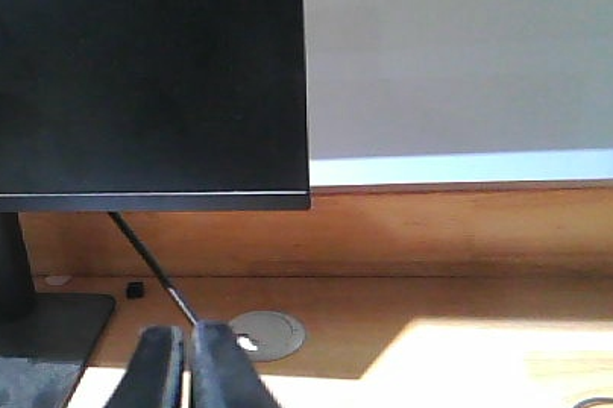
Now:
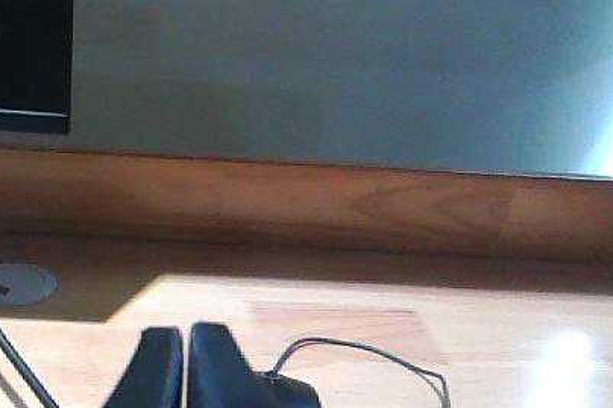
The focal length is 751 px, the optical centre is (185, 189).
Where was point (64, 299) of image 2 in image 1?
[314, 352]
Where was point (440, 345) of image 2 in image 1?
out of view
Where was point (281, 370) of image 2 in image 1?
out of view
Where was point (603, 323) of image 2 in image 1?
out of view
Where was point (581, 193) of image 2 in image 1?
out of view
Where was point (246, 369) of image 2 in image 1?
on the gripper
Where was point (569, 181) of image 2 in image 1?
out of view
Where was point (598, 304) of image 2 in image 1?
out of view
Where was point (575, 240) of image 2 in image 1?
out of view
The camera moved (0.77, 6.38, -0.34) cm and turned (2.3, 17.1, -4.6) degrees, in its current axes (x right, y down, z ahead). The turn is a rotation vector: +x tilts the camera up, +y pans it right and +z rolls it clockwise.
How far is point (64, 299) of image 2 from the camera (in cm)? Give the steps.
Same point in image 1: (314, 352)
Lens distortion: small
With the camera's turn undone = (314, 352) rotated by (-2.3, -17.1, 4.6) degrees = (74, 384)
Shift in y = 384 − 299 = 85 px
Pixels from centre = 384 − 189 = 195 px
Depth = (focal length × move down − pixels from centre × move ahead) / shift = (751 × 6.38 − 195 × (-0.34)) / 85 = (4791.38 − (-66.3)) / 85 = 4857.68 / 85 = 57.1 cm
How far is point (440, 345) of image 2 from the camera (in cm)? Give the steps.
Same point in image 1: out of view, so can't triangulate
Depth ≈ 56.4 cm
